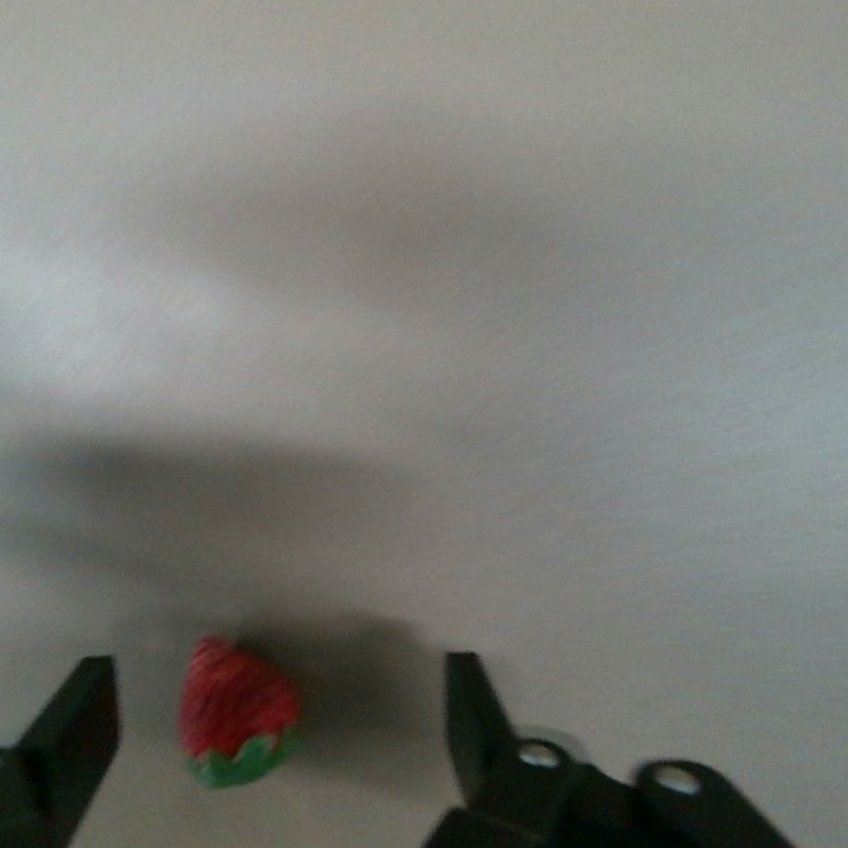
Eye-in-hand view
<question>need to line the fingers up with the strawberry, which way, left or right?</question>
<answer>left</answer>
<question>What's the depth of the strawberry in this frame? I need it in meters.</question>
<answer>0.168 meters</answer>
